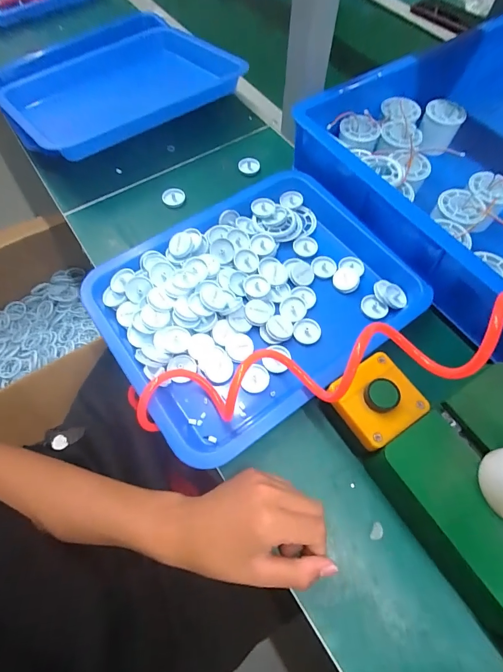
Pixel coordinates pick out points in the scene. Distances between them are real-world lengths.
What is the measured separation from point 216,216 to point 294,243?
10.6 centimetres

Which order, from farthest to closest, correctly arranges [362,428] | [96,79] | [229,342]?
1. [96,79]
2. [229,342]
3. [362,428]

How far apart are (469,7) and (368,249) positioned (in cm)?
77.4

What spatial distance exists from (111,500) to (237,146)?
51.2 centimetres

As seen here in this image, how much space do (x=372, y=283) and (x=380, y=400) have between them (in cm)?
17.5

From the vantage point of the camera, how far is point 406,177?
43.8cm

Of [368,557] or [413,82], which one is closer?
[368,557]

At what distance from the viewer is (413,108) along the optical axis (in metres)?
0.495

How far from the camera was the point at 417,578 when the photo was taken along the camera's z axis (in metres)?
0.302

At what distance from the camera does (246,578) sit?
277 millimetres

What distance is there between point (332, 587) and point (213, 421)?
0.579 feet

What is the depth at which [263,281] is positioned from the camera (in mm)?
417

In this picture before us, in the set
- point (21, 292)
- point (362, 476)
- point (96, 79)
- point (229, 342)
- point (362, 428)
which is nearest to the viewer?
point (362, 428)

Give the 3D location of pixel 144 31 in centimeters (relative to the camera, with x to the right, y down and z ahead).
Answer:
(-19.5, -55.9, 64.8)

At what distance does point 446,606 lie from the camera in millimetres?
292

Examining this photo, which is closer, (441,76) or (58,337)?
(441,76)

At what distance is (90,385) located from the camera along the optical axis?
0.582 meters

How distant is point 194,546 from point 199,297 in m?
0.239

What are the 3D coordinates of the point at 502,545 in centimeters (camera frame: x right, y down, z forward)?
(18.8, 15.7, 26.4)

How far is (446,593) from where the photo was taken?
29.6 centimetres

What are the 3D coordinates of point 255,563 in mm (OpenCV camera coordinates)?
(3, 176, 273)

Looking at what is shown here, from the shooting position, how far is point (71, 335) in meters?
0.959
